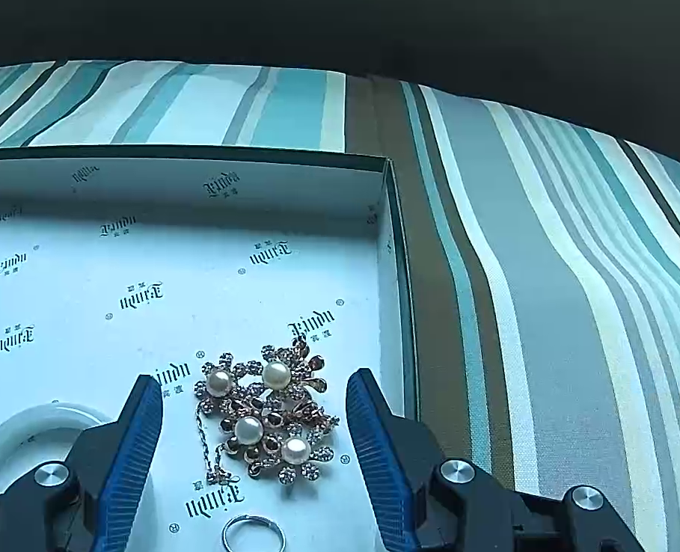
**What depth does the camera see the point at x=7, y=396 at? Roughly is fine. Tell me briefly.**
14 cm, roughly.

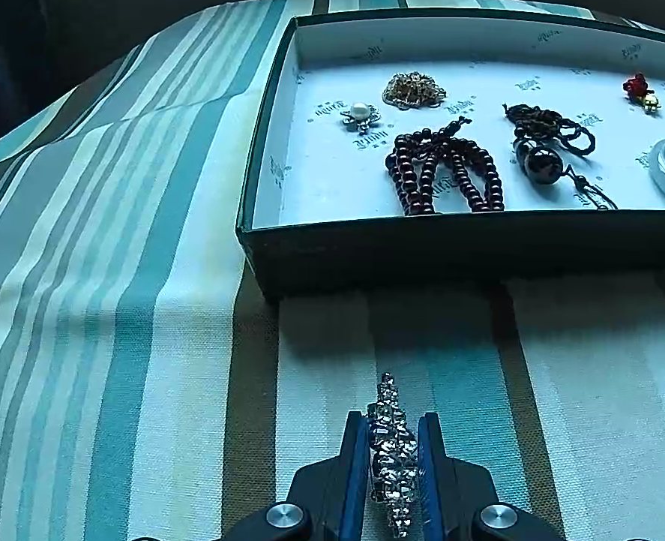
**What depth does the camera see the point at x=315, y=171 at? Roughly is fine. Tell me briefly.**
22 cm, roughly.

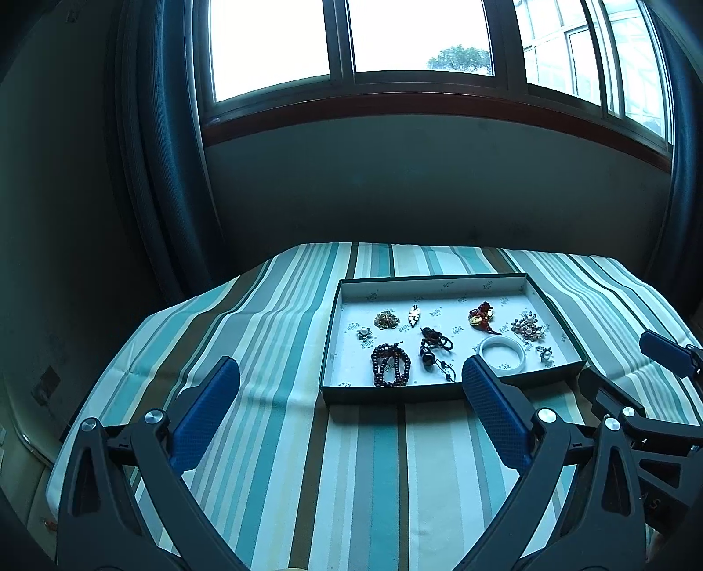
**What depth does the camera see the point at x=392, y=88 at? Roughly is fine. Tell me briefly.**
64 cm, roughly.

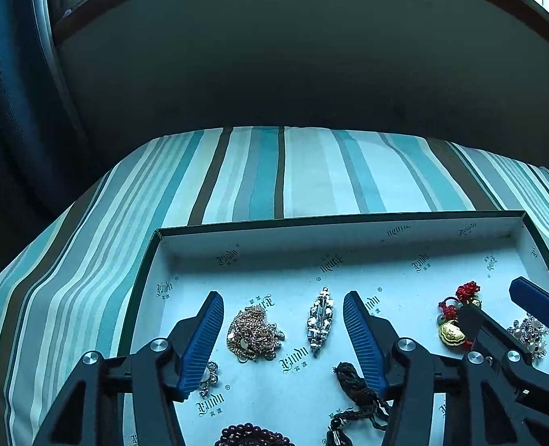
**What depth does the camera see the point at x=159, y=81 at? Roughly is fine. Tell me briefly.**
50 cm, roughly.

